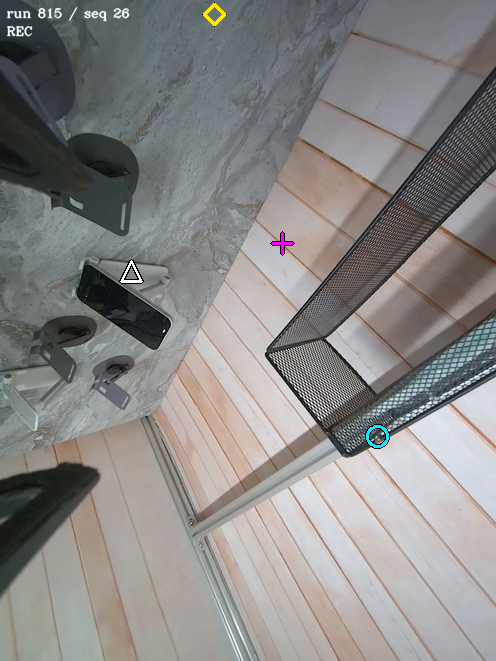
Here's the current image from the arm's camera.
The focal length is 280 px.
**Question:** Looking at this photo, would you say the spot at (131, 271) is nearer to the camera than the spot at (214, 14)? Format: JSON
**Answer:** {"value": false}

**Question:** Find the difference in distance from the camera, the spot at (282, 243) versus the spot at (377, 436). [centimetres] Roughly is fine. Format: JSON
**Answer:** {"value_cm": 24}

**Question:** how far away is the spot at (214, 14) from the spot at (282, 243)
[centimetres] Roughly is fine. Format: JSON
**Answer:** {"value_cm": 28}

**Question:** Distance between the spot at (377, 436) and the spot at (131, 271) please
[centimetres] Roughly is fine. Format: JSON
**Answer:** {"value_cm": 39}

